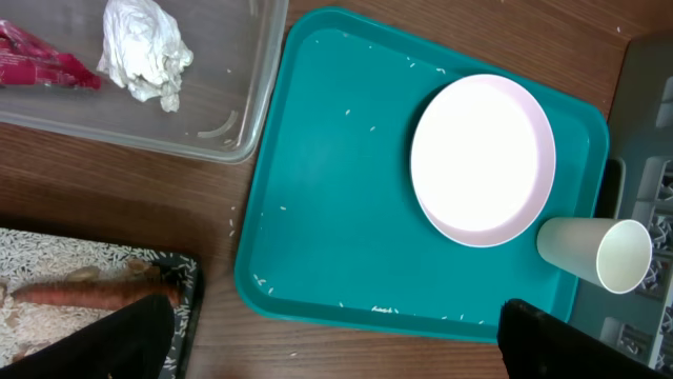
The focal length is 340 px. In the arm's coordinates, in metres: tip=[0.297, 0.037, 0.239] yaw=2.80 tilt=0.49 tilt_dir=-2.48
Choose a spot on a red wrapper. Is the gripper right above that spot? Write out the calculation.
Red wrapper: pixel (34, 64)
Going straight down, the gripper lands at: (267, 212)
Error right in the picture ≈ -0.171 m
Error up in the picture ≈ 0.116 m
Picture right, in the arm's axes = (cos(yaw), sin(yaw)) = (cos(2.80), sin(2.80)) = (-0.942, 0.335)
Picture up, in the arm's axes = (-sin(yaw), cos(yaw)) = (-0.335, -0.942)
Move = error right × picture right + error up × picture up = -0.171 × (-0.942, 0.335) + 0.116 × (-0.335, -0.942) = (0.122, -0.167) m
New position = tip + move = (0.297, 0.037) + (0.122, -0.167) = (0.419, -0.130) m
Distance to move = √(0.122² + (-0.167)²) = 0.207 m
Lined up (within 0.02 m)? 0.207 ≥ 0.02, so no
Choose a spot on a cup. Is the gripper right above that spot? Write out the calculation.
Cup: pixel (599, 247)
Going straight down, the gripper lands at: (267, 212)
Error right in the picture ≈ 0.316 m
Error up in the picture ≈ -0.034 m
Picture right, in the arm's axes = (cos(yaw), sin(yaw)) = (cos(2.80), sin(2.80)) = (-0.942, 0.335)
Picture up, in the arm's axes = (-sin(yaw), cos(yaw)) = (-0.335, -0.942)
Move = error right × picture right + error up × picture up = 0.316 × (-0.942, 0.335) + (-0.034) × (-0.335, -0.942) = (-0.286, 0.138) m
New position = tip + move = (0.297, 0.037) + (-0.286, 0.138) = (0.011, 0.175) m
Distance to move = √((-0.286)² + 0.138²) = 0.318 m
Lined up (within 0.02 m)? 0.318 ≥ 0.02, so no
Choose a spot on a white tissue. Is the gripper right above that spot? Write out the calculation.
White tissue: pixel (145, 58)
Going straight down, the gripper lands at: (267, 212)
Error right in the picture ≈ -0.094 m
Error up in the picture ≈ 0.125 m
Picture right, in the arm's axes = (cos(yaw), sin(yaw)) = (cos(2.80), sin(2.80)) = (-0.942, 0.335)
Picture up, in the arm's axes = (-sin(yaw), cos(yaw)) = (-0.335, -0.942)
Move = error right × picture right + error up × picture up = -0.094 × (-0.942, 0.335) + 0.125 × (-0.335, -0.942) = (0.047, -0.149) m
New position = tip + move = (0.297, 0.037) + (0.047, -0.149) = (0.344, -0.112) m
Distance to move = √(0.047² + (-0.149)²) = 0.156 m
Lined up (within 0.02 m)? 0.156 ≥ 0.02, so no
